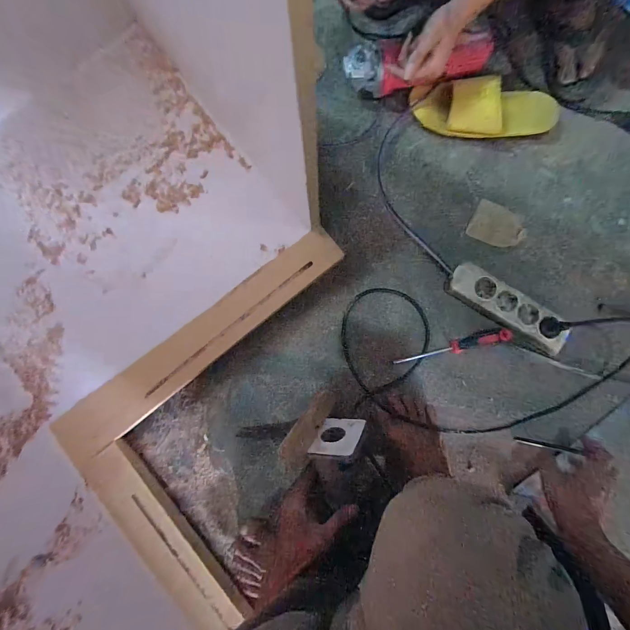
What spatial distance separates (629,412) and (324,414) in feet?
1.800

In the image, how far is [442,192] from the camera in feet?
1.923

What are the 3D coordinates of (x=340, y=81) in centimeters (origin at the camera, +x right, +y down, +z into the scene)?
(4.8, -45.1, 60.4)

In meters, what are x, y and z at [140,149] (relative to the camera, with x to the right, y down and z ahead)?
(-0.313, -0.297, 0.562)

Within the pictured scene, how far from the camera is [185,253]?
55.2 cm

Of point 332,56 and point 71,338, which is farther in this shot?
point 332,56

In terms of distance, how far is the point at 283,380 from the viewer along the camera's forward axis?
0.561 meters

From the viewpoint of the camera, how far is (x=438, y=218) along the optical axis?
1.898 ft

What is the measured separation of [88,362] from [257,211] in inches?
15.35

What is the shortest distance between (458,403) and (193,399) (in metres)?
0.473

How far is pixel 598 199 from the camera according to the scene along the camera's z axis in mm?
594

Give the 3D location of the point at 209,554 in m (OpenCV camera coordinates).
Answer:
(-0.179, 0.408, 0.532)

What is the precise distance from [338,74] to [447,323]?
1.707ft

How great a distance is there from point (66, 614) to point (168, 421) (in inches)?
12.87

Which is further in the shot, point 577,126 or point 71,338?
point 577,126

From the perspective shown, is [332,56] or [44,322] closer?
[44,322]

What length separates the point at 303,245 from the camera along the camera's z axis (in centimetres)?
52.7

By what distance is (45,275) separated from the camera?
1.752 feet

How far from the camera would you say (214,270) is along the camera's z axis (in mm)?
575

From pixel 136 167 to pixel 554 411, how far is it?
0.859 meters

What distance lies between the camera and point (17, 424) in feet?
1.672
